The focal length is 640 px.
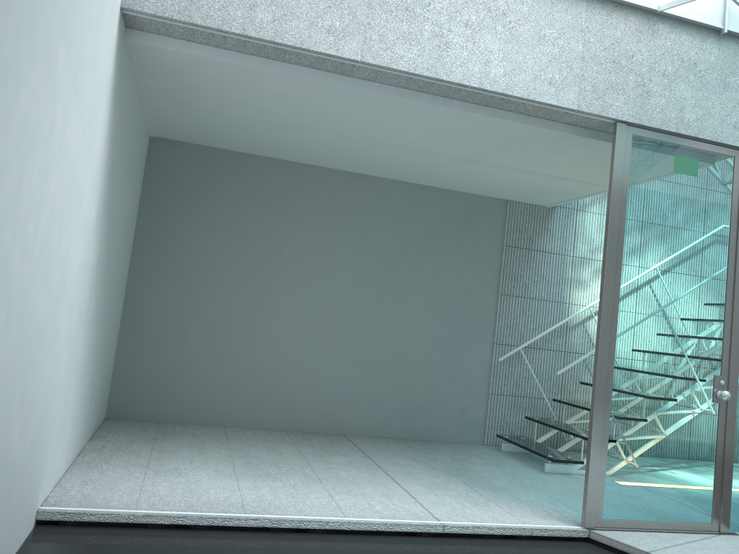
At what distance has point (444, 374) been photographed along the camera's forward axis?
5.07 metres

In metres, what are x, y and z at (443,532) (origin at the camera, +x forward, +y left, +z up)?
(2.89, -0.33, -1.26)

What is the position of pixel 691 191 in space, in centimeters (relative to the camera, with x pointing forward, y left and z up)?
(341, -171, 34)

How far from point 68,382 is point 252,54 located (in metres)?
1.69

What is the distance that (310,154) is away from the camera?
4.57 metres

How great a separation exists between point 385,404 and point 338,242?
130 cm

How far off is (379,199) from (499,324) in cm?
142

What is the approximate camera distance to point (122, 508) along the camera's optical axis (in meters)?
2.61

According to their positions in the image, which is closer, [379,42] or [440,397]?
[379,42]

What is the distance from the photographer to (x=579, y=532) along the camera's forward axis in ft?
10.1

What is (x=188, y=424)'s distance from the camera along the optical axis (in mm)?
4509

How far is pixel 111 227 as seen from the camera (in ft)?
11.0

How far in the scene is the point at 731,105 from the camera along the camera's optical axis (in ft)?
11.4

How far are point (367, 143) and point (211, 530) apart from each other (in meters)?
2.47

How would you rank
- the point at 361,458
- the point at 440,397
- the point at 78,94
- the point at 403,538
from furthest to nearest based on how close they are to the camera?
1. the point at 440,397
2. the point at 361,458
3. the point at 403,538
4. the point at 78,94

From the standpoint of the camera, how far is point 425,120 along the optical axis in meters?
3.53

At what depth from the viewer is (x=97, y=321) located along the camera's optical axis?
3359mm

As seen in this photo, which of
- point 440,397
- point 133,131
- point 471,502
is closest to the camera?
point 471,502

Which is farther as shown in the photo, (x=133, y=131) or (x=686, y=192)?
(x=133, y=131)

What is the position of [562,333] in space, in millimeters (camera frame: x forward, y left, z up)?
(5367, -1620, -661)

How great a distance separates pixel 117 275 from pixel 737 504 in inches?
146

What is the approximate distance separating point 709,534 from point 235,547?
2392 millimetres

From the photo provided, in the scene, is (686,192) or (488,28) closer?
(488,28)
